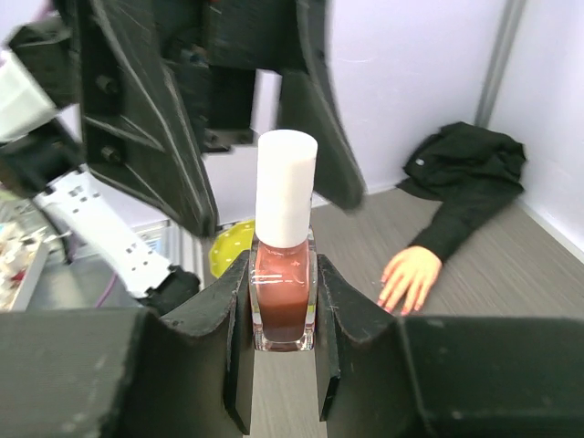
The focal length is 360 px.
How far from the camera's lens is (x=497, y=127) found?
2.779 ft

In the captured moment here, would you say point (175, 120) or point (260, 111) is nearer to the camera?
point (175, 120)

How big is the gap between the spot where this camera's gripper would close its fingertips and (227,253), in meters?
0.624

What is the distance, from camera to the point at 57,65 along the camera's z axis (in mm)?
244

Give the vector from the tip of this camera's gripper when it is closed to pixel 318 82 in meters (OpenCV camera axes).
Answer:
(0.015, -0.085, 0.026)

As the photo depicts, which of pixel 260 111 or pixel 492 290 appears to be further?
pixel 260 111

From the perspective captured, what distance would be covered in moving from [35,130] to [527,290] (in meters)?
0.798

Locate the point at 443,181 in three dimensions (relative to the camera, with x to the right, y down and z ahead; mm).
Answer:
(345, -86, 821)

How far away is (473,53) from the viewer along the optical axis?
0.763 m

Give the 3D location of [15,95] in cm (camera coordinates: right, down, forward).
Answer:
(-25.9, -11.5, 33.0)

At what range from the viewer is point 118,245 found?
0.497 m

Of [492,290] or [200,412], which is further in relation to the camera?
[492,290]

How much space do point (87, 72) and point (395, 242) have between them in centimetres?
68.1

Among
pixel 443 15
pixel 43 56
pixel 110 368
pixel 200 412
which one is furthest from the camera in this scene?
pixel 443 15

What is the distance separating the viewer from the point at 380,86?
2.506 ft

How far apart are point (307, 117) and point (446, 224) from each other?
0.611 metres

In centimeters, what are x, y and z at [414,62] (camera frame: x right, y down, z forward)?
(25.5, -32.8, 74.6)

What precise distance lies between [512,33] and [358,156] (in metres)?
0.401

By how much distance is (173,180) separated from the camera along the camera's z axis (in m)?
0.131

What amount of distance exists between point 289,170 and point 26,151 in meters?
0.468

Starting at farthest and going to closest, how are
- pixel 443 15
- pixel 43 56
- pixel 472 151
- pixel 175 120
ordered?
pixel 472 151 > pixel 443 15 > pixel 43 56 > pixel 175 120

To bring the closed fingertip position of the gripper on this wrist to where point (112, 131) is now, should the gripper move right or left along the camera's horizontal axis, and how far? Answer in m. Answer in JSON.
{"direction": "left", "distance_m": 0.073}

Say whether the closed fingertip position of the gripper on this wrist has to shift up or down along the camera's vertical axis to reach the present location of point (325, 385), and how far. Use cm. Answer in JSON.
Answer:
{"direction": "down", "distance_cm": 2.4}

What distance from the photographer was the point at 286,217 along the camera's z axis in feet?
0.325

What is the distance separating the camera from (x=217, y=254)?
0.750 meters

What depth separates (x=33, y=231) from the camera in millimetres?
834

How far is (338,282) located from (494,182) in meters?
0.808
